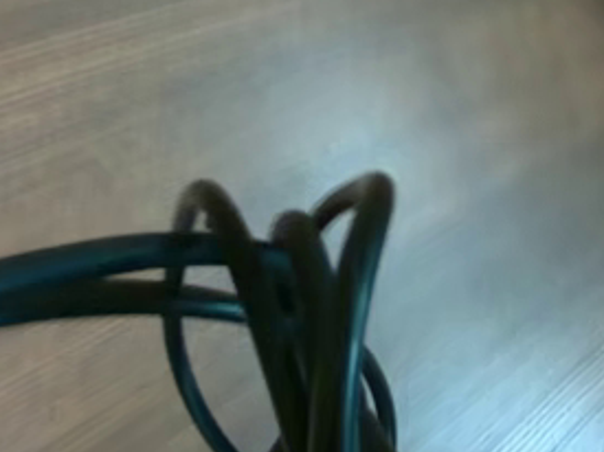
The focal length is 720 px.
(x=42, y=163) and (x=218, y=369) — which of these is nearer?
(x=42, y=163)

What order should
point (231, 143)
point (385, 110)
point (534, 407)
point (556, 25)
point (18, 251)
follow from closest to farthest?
point (18, 251) → point (231, 143) → point (385, 110) → point (534, 407) → point (556, 25)

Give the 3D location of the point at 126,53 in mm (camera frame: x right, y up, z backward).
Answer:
(-73, 72, -299)

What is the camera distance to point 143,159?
0.299 m

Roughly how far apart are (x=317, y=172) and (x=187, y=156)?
6.7 cm

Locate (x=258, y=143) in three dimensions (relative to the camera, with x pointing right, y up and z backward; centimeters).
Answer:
(-2.0, 3.8, -32.9)

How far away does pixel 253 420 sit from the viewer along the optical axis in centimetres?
31.7

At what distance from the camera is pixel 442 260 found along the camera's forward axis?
0.384 metres

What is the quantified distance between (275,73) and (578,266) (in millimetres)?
240

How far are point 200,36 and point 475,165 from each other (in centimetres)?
17.6

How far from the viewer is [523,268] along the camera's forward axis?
0.419 m

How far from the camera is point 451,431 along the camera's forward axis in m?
0.378

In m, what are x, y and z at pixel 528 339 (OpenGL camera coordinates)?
(0.133, -0.066, -0.416)

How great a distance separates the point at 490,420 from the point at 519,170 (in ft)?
0.482

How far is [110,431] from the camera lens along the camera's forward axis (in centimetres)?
28.4

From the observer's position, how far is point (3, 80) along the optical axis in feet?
0.893

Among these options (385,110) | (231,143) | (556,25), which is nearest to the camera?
(231,143)

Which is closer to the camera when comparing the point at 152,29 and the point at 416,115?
the point at 152,29

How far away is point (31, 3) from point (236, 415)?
188 millimetres

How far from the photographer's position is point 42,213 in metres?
0.277

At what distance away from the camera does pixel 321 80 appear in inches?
13.83

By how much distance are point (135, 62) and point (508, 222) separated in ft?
0.765
